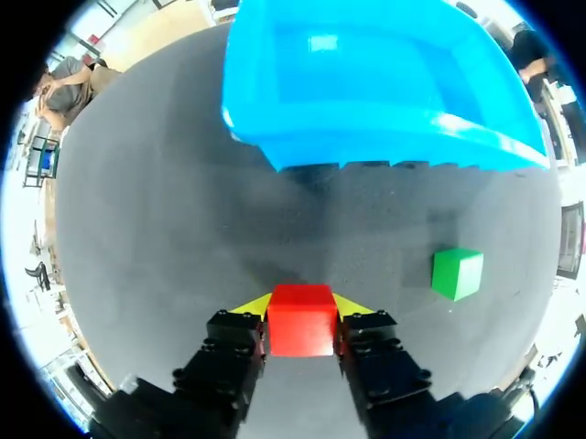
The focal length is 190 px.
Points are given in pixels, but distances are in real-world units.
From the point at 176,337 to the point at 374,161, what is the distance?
205 millimetres

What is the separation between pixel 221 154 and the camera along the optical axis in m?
0.112

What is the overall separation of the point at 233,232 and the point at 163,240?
0.194 feet

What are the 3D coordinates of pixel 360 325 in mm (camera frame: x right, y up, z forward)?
(25, -43, 70)

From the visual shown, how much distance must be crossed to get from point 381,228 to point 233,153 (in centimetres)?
10.5

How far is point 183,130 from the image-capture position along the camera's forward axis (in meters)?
0.111

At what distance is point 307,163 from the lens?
10.2 cm

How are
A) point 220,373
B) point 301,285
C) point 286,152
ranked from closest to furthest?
point 220,373, point 286,152, point 301,285

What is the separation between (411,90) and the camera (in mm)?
104

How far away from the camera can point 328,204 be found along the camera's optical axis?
0.114 meters

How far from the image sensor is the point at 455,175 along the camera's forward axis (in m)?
0.111

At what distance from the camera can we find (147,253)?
0.115 metres

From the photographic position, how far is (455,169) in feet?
0.365

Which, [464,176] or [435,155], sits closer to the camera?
[435,155]

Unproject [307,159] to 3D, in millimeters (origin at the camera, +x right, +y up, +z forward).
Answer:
(3, 32, 93)

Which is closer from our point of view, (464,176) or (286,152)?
(286,152)

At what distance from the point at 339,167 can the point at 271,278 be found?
8.0 cm

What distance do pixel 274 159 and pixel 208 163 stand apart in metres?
0.057

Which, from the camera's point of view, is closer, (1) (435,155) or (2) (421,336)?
(1) (435,155)

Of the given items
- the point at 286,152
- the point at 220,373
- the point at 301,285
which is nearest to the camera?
the point at 220,373

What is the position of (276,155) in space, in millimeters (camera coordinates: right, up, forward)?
(-11, 30, 80)

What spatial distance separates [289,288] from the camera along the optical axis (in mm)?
100

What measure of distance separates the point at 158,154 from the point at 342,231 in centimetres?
14.7
